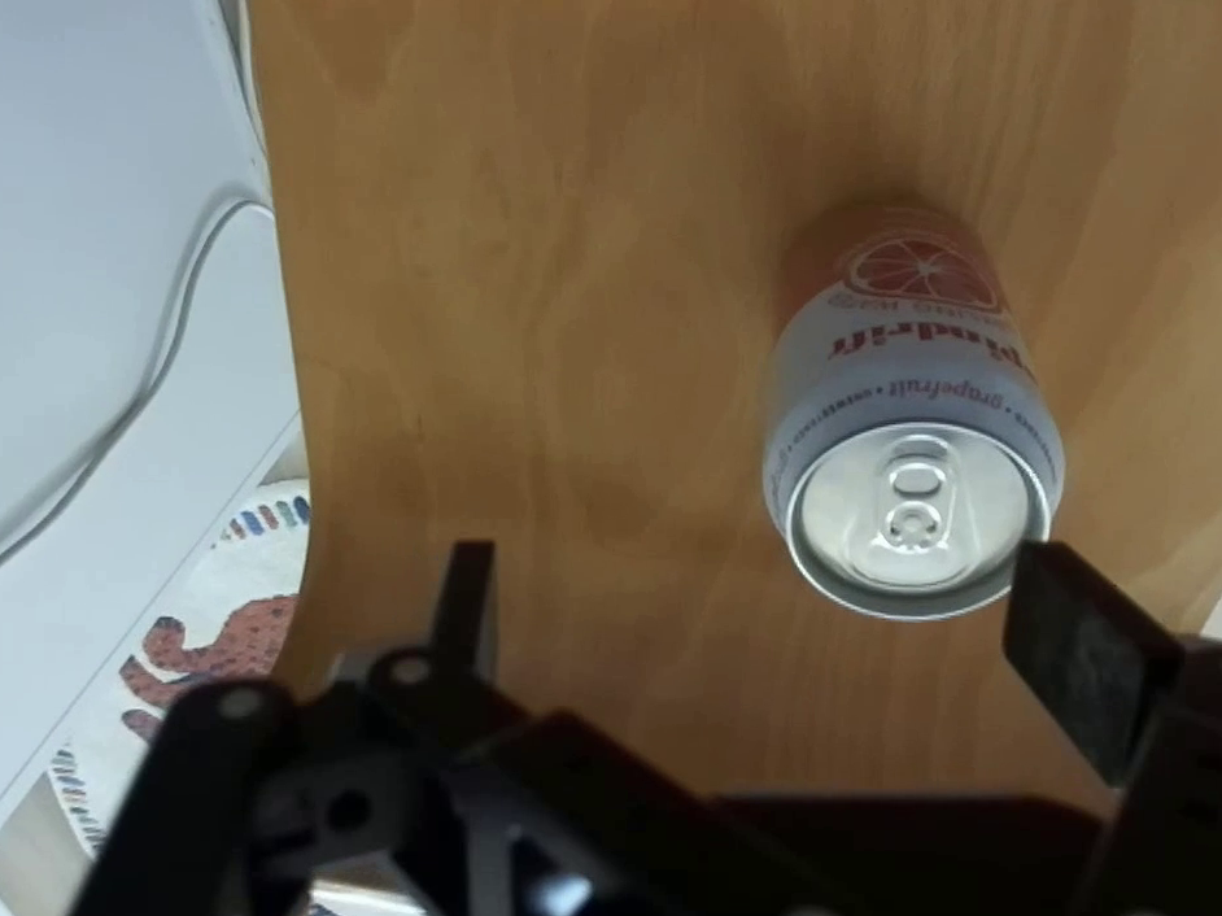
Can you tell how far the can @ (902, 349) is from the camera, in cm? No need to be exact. about 22cm
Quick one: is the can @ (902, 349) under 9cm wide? yes
